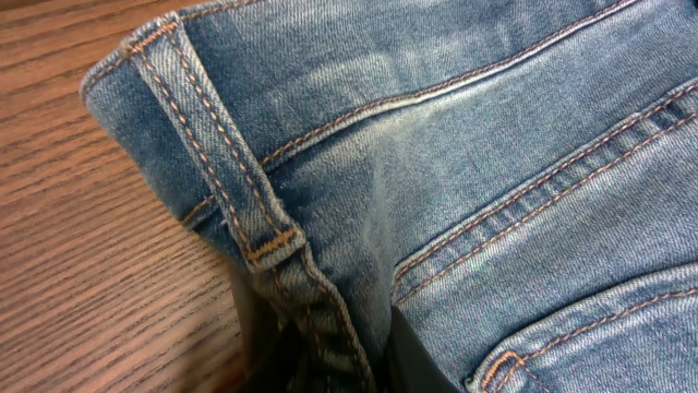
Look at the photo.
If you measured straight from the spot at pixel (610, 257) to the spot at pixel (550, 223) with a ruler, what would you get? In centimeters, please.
2.5
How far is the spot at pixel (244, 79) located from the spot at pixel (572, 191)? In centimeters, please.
12.1
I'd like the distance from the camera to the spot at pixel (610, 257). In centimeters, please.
12.5
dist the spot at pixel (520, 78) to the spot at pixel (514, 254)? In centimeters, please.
6.8
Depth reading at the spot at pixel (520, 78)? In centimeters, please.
13.6
